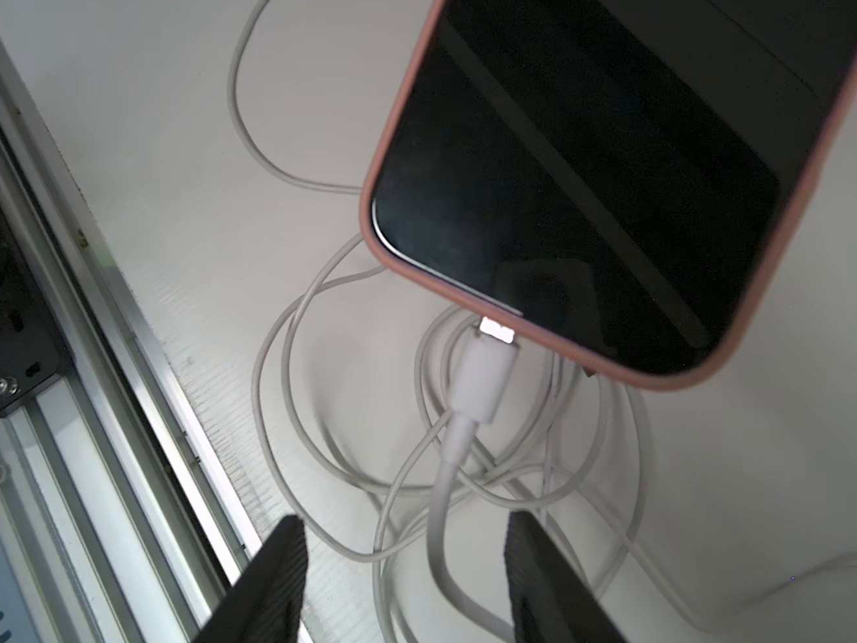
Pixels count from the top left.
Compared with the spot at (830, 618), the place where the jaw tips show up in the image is higher.
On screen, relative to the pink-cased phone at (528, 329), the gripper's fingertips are lower.
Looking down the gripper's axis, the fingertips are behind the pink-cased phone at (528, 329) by 2.8cm.
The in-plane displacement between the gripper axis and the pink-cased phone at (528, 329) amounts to 2.8cm right and 3.3cm up.
